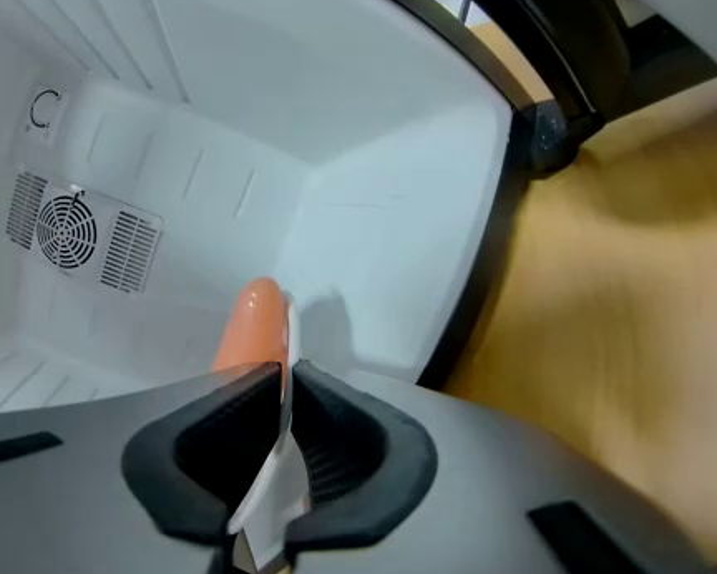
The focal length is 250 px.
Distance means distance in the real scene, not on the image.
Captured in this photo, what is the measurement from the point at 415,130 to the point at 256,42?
0.096 meters

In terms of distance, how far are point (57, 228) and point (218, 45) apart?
10.58 inches

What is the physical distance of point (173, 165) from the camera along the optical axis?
19.1 cm

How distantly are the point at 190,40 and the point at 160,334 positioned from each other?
296 millimetres

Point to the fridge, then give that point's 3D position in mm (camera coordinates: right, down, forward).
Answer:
(309,67), at (-19, -109, 94)

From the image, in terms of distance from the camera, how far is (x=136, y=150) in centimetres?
16.6

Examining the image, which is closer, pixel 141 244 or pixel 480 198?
pixel 480 198

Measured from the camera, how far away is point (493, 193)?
0.097m

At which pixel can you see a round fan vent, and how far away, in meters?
[75,229], 0.153 meters

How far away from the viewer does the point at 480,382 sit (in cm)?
13.1

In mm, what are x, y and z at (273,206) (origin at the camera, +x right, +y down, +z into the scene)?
(-94, -90, 258)

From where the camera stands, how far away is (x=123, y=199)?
0.177 m

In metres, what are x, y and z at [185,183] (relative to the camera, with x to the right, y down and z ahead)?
(-0.179, -0.106, 0.204)

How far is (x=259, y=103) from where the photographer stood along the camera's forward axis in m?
0.143

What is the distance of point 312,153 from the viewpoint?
8.69 inches

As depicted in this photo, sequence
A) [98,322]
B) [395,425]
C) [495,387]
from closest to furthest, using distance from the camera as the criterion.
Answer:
[395,425] < [495,387] < [98,322]

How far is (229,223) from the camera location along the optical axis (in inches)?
9.51

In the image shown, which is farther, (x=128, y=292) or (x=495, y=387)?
(x=128, y=292)

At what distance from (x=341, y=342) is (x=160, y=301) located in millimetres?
226
